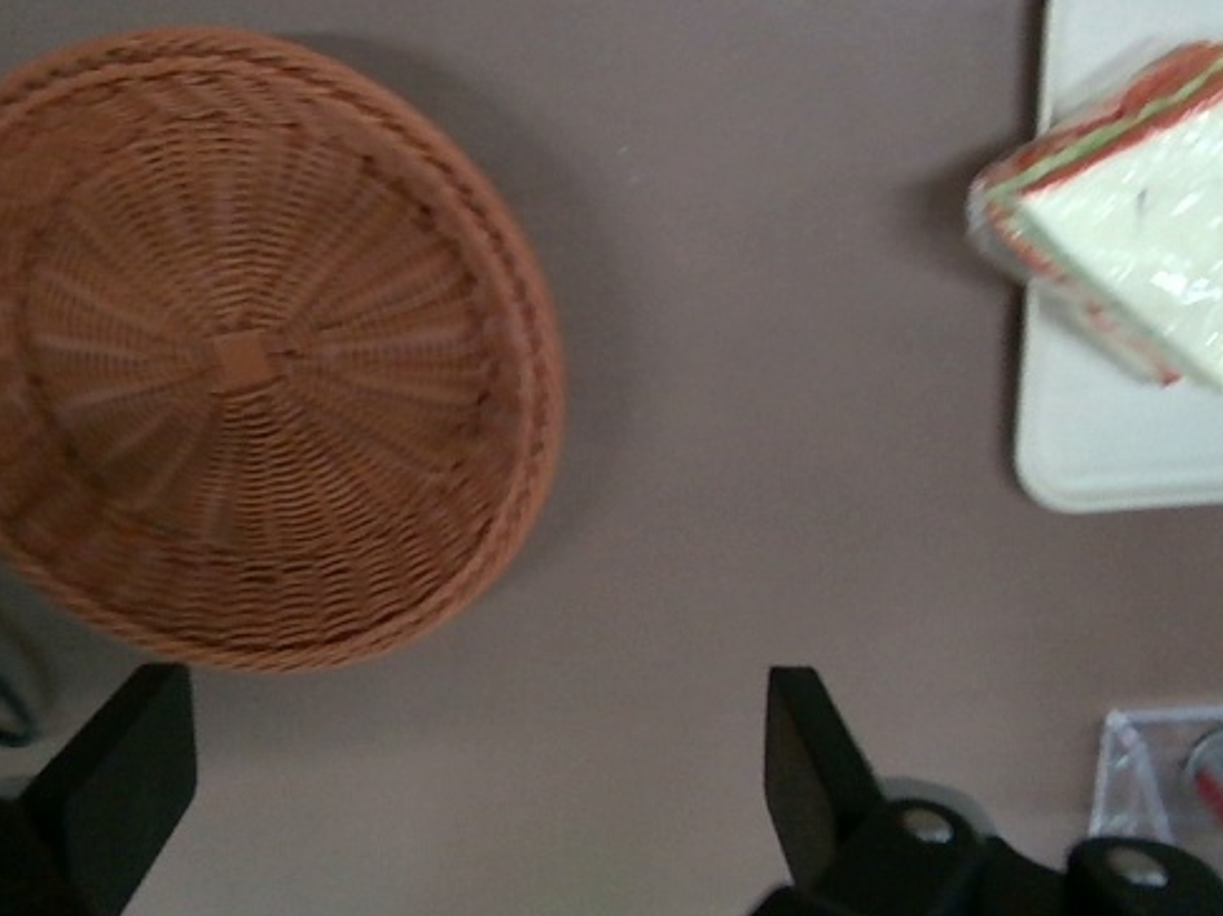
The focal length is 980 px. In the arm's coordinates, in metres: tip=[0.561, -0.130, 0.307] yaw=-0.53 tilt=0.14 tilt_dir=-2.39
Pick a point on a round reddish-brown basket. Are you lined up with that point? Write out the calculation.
Round reddish-brown basket: at (222, 343)
Where the gripper would land: (551, 308)
Gap right in the image ~ -0.156 m
Gap up in the image ~ -0.027 m
Image right, in the arm's axes = (cos(yaw), sin(yaw)) = (cos(-0.53), sin(-0.53)) = (0.863, -0.506)
Image up, in the arm's axes = (-sin(yaw), cos(yaw)) = (0.506, 0.863)
Move = gap right * image right + gap up * image up = -0.156 * (0.863, -0.506) + (-0.027) * (0.506, 0.863) = (-0.148, 0.056) m
Target = tip + move = (0.561, -0.130) + (-0.148, 0.056) = (0.413, -0.074) m
Length of the move = sqrt((-0.148)**2 + 0.056**2) = 0.158 m
Lined up (within 0.02 m)? 0.158 >= 0.02, so no
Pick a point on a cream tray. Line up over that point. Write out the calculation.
Cream tray: at (1158, 466)
Where the gripper would land: (551, 308)
Gap right in the image ~ 0.291 m
Gap up in the image ~ -0.094 m
Image right, in the arm's axes = (cos(yaw), sin(yaw)) = (cos(-0.53), sin(-0.53)) = (0.863, -0.506)
Image up, in the arm's axes = (-sin(yaw), cos(yaw)) = (0.506, 0.863)
Move = gap right * image right + gap up * image up = 0.291 * (0.863, -0.506) + (-0.094) * (0.506, 0.863) = (0.204, -0.228) m
Target = tip + move = (0.561, -0.130) + (0.204, -0.228) = (0.765, -0.358) m
Length of the move = sqrt(0.204**2 + (-0.228)**2) = 0.306 m
Already lined up (within 0.02 m)? 0.306 >= 0.02, so no
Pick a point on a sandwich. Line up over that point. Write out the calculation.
Sandwich: at (1141, 220)
Where the gripper would land: (551, 308)
Gap right in the image ~ 0.240 m
Gap up in the image ~ 0.034 m
Image right, in the arm's axes = (cos(yaw), sin(yaw)) = (cos(-0.53), sin(-0.53)) = (0.863, -0.506)
Image up, in the arm's axes = (-sin(yaw), cos(yaw)) = (0.506, 0.863)
Move = gap right * image right + gap up * image up = 0.240 * (0.863, -0.506) + 0.034 * (0.506, 0.863) = (0.224, -0.092) m
Target = tip + move = (0.561, -0.130) + (0.224, -0.092) = (0.785, -0.222) m
Length of the move = sqrt(0.224**2 + (-0.092)**2) = 0.242 m
Already lined up (within 0.02 m)? 0.242 >= 0.02, so no
